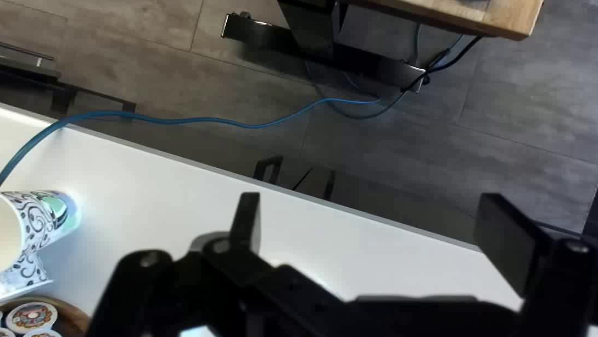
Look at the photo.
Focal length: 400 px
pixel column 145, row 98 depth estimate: 1469 millimetres
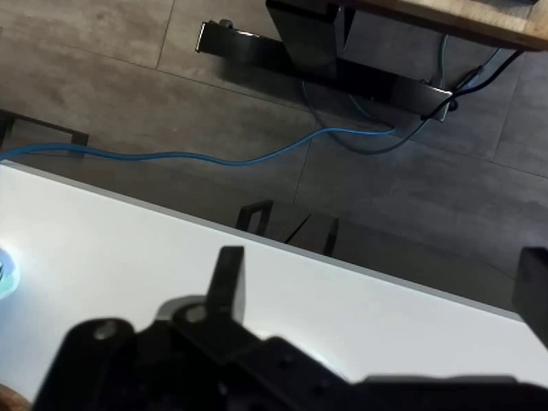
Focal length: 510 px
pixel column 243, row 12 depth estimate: 1414 millimetres
